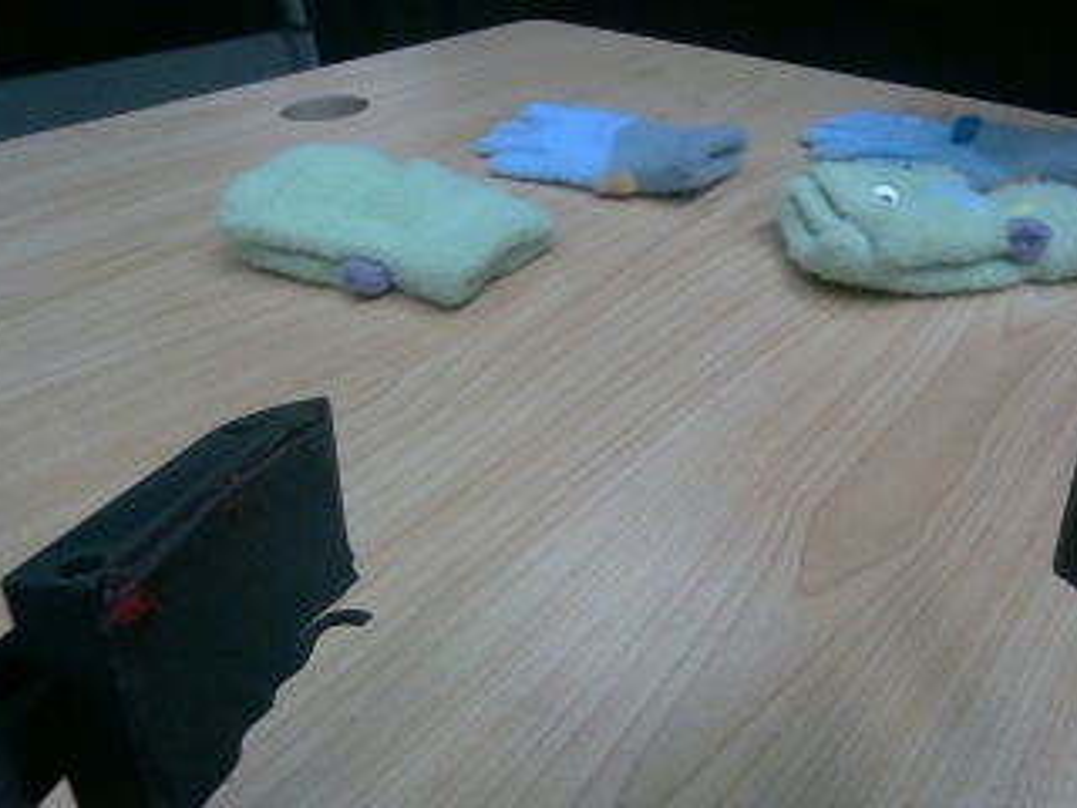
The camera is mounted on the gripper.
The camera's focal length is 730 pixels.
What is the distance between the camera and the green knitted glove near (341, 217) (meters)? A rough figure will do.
0.26 m

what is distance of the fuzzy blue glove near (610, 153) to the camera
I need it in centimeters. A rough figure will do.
33 cm

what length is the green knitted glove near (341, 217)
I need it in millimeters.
110 mm

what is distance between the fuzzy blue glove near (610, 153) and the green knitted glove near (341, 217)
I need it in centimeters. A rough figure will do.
13 cm

